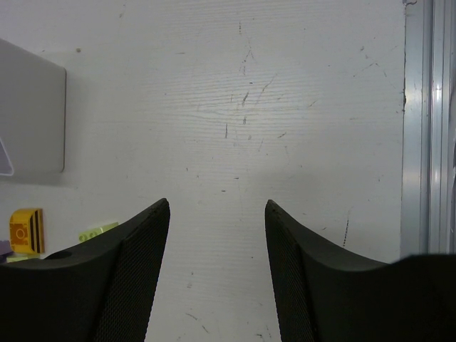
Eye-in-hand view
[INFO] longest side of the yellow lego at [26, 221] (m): 0.060
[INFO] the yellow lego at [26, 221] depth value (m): 0.369
